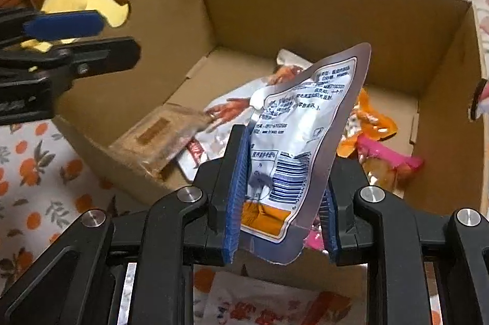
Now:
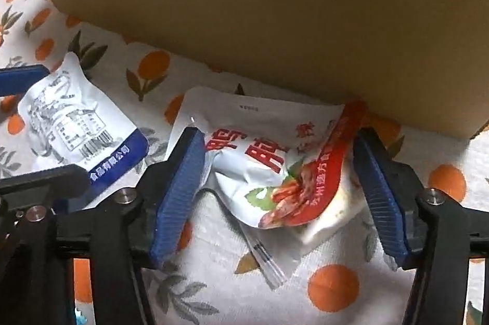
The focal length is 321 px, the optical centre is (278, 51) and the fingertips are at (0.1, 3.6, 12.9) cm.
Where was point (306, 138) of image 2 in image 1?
[294, 310]
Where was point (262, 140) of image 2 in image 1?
[265, 312]
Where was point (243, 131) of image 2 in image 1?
[254, 304]
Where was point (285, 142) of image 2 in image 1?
[281, 312]
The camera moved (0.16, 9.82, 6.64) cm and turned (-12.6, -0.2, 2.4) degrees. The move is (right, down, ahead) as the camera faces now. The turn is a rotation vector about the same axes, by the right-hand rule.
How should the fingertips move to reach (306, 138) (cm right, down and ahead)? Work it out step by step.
Same point in image 1: (294, 310)
Lens distortion: too large to triangulate
Depth ≈ 13.1 cm
Right of the camera ≈ 1.2 cm
Down from the camera ≈ 3.7 cm
Offset = (right, down, depth) - fingertips = (1.2, 3.7, 13.1) - (0.1, 3.6, 12.9) = (1.1, 0.1, 0.2) cm
Is that point where the fingertips would close? yes
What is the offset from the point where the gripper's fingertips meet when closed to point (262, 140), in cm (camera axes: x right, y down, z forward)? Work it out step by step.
Same point in image 1: (265, 312)
Lens distortion: too large to triangulate
Depth ≈ 13.1 cm
Right of the camera ≈ -0.7 cm
Down from the camera ≈ 3.8 cm
Offset = (right, down, depth) - fingertips = (-0.7, 3.8, 13.1) - (0.1, 3.6, 12.9) = (-0.8, 0.2, 0.2) cm
Is that point where the fingertips would close? yes
